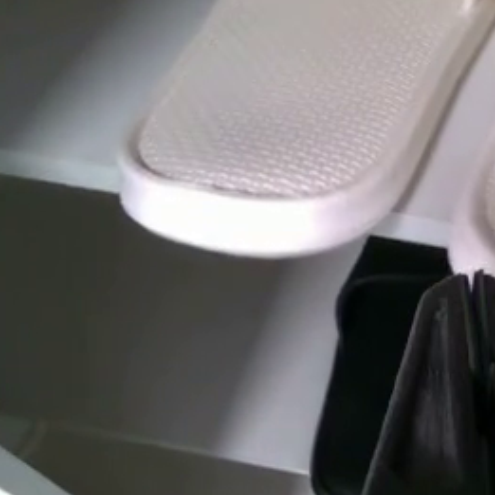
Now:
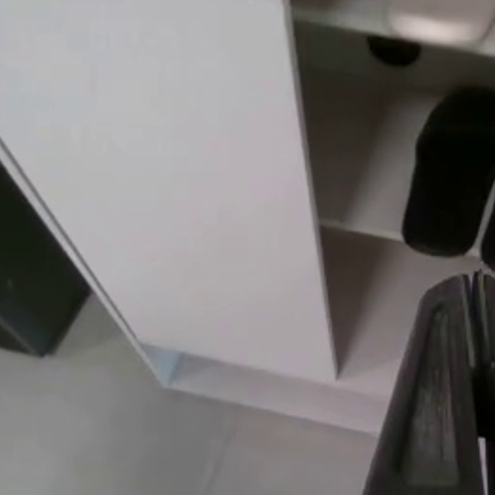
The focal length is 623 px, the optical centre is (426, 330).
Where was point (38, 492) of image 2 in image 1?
out of view
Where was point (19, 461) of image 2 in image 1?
out of view
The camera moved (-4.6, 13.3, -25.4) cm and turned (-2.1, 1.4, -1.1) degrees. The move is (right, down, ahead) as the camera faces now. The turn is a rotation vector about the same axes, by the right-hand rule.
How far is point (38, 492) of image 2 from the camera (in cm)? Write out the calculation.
Match in image 1: out of view, so can't triangulate
Estimated depth ≈ 84.4 cm
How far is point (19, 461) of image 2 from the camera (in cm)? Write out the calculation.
Match in image 1: out of view, so can't triangulate
Estimated depth ≈ 86.4 cm
